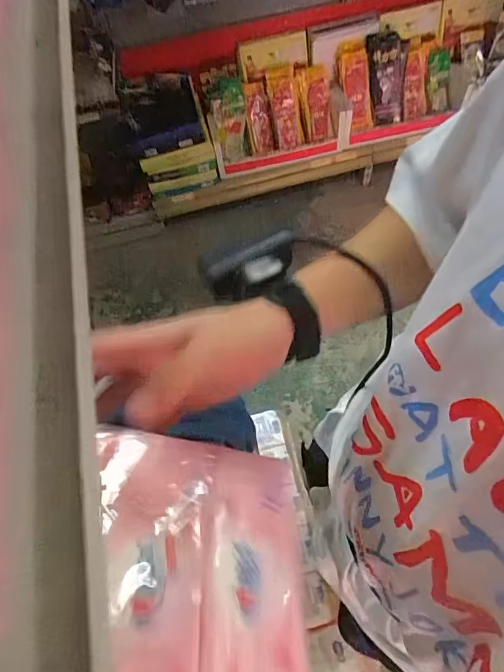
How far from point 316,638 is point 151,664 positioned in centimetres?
86.6

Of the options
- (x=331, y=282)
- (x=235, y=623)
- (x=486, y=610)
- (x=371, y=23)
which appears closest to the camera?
(x=235, y=623)

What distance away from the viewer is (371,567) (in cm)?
37.9

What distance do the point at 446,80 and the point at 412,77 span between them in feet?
0.475

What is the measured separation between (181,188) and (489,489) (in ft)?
5.615

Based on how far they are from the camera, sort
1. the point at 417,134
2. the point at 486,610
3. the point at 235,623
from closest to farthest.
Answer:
1. the point at 235,623
2. the point at 486,610
3. the point at 417,134

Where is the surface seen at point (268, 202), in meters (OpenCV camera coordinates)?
(0.072, -0.561, 1.871)

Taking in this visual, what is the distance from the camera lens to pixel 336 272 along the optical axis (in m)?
0.343

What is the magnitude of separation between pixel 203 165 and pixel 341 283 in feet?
4.971

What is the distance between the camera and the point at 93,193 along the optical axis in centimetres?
169.5

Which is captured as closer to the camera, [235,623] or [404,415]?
[235,623]

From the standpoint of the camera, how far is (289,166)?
177.1cm

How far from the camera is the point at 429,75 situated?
1674 mm

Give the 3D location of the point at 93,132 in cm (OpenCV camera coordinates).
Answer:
(-53.3, -69.0, 151.9)

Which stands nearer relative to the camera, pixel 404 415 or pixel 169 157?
pixel 404 415

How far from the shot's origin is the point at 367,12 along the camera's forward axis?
1521mm

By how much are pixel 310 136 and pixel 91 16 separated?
0.836 meters

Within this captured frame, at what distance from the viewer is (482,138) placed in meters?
0.283

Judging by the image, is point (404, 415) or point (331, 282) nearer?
point (404, 415)

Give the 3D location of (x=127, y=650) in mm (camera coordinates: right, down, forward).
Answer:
(-57, 143, 213)

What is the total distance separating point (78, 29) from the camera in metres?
1.423

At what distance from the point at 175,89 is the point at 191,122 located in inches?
5.10

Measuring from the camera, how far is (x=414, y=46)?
1.612 meters
